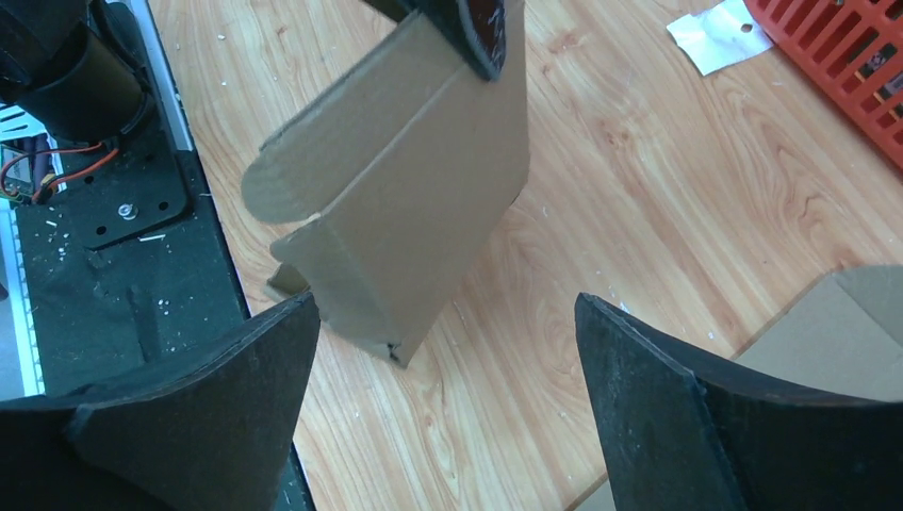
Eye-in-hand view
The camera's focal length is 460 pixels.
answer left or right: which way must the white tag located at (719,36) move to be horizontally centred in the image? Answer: left
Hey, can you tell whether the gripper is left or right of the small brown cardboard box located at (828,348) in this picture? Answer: left
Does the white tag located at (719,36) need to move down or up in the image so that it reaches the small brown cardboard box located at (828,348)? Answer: down
